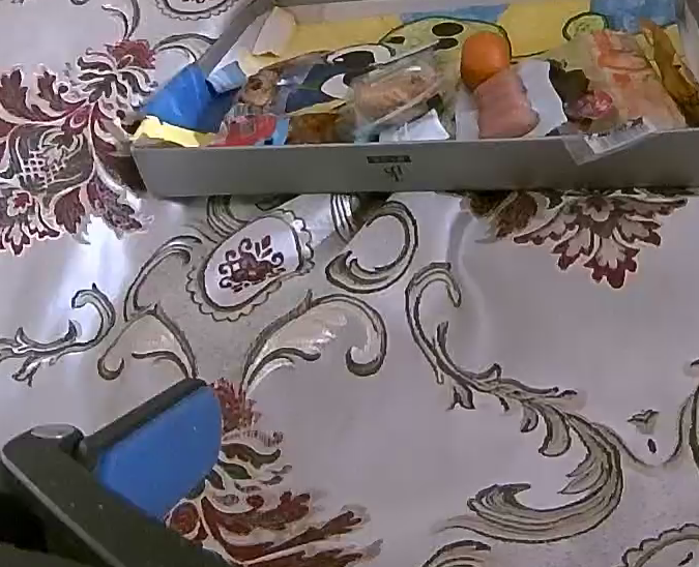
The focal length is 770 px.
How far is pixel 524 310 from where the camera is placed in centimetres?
36.5

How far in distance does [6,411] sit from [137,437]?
301 millimetres

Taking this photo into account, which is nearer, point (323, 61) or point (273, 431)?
point (273, 431)

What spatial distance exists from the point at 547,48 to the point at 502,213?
198 mm

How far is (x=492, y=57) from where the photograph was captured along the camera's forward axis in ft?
1.47

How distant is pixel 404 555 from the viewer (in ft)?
0.87

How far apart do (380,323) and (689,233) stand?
157 millimetres

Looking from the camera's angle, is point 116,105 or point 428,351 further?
point 116,105

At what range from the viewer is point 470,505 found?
0.28m

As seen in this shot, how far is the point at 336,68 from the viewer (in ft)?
1.85

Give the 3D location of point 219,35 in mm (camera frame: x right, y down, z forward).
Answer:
(-103, -185, 565)

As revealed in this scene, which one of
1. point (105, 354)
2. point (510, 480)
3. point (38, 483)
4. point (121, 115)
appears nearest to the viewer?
point (38, 483)

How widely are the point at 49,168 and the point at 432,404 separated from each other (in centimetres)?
29.6

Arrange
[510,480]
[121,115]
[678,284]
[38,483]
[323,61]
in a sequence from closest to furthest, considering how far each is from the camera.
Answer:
1. [38,483]
2. [510,480]
3. [678,284]
4. [121,115]
5. [323,61]

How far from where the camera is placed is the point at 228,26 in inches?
22.63

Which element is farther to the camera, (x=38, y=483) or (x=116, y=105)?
(x=116, y=105)

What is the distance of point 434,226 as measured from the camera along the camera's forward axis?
1.303ft

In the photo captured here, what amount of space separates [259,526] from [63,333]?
0.17 metres

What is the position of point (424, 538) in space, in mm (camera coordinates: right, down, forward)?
(25, 94, 273)

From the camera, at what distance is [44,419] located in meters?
0.37

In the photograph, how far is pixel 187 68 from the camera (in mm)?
524

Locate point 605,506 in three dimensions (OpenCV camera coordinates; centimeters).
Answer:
(9.3, 8.6, 27.3)

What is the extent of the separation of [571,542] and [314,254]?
223 mm
